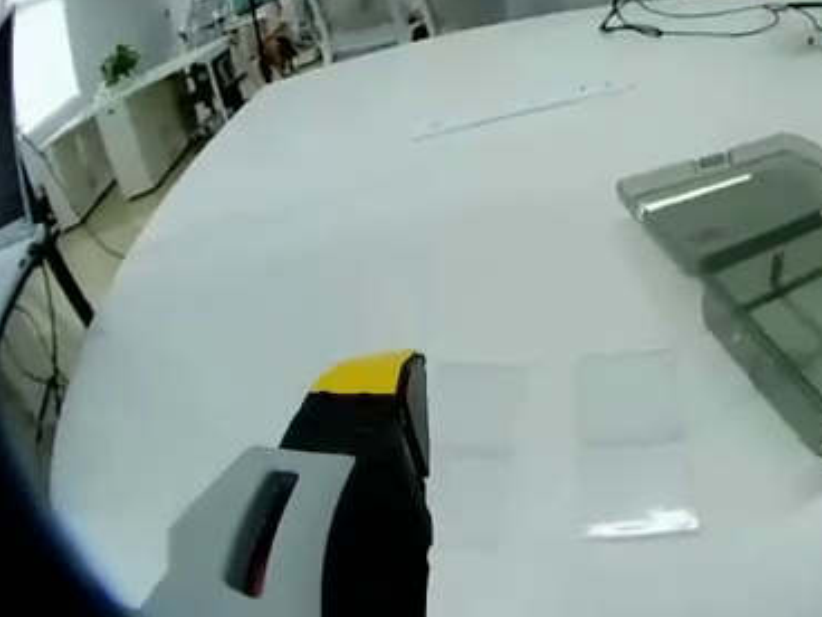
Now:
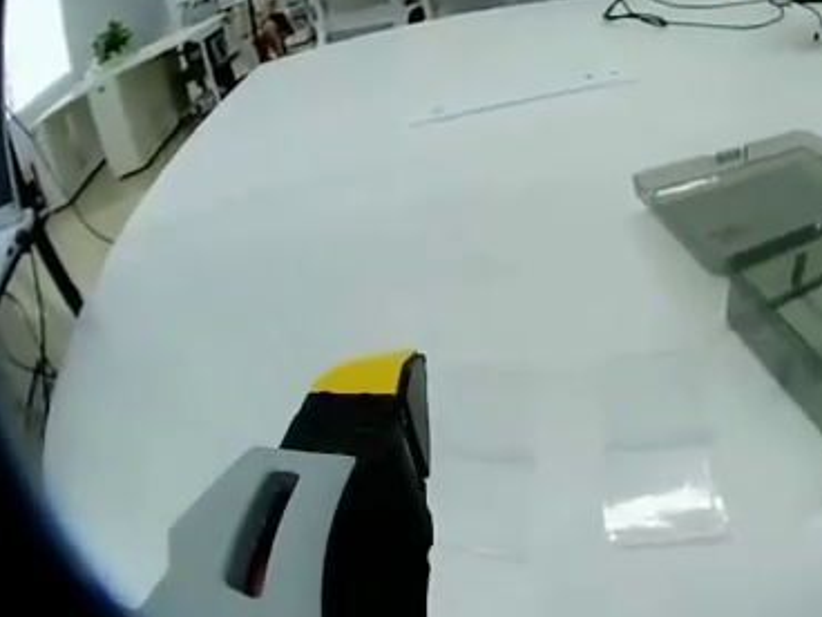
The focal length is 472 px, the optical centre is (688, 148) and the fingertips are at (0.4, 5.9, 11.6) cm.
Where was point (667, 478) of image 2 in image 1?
[645, 475]
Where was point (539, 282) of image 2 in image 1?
[526, 287]
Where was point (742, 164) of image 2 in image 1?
[726, 168]
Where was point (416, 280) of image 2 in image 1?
[412, 285]
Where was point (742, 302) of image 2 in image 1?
[718, 304]
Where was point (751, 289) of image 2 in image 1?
[724, 291]
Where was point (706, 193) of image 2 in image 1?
[689, 197]
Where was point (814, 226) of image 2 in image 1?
[790, 227]
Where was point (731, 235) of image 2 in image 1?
[708, 238]
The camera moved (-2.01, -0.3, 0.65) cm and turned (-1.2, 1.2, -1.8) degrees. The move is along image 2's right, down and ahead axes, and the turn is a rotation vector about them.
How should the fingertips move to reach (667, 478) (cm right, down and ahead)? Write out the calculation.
Match in image 1: (645, 475)
Lens distortion: too large to triangulate
Estimated depth ≈ 17.1 cm
Right of the camera ≈ -0.9 cm
Down from the camera ≈ 14.5 cm
Offset = (right, down, depth) − fingertips = (-0.9, 14.5, 17.1) − (0.4, 5.9, 11.6) = (-1.3, 8.6, 5.5) cm
Between the fingers? no
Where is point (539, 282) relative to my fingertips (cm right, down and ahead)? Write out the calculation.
Match in image 1: (526, 287)
Lens distortion: too large to triangulate
Estimated depth ≈ 27.8 cm
Right of the camera ≈ -9.4 cm
Down from the camera ≈ 8.4 cm
Offset = (right, down, depth) − fingertips = (-9.4, 8.4, 27.8) − (0.4, 5.9, 11.6) = (-9.8, 2.5, 16.2) cm
Between the fingers? no
